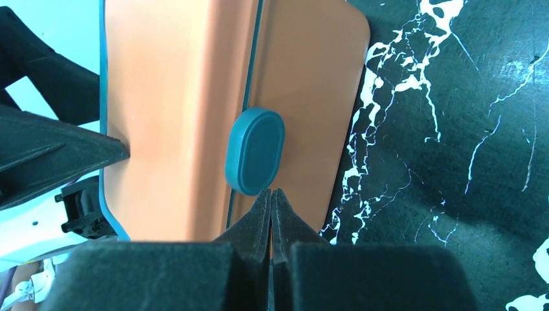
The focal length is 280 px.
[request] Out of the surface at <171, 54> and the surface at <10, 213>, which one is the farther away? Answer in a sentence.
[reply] I think the surface at <10, 213>.
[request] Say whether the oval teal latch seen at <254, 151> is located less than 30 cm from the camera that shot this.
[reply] yes
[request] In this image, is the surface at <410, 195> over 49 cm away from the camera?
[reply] no
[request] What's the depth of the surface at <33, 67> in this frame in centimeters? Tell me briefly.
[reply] About 22.7 cm from the camera.
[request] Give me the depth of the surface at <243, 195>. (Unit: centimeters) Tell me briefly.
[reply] Looks like 16.5 cm.
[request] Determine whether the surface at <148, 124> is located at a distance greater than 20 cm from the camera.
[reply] no
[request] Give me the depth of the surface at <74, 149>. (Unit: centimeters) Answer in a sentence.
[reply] The surface at <74, 149> sits about 17.6 cm away.
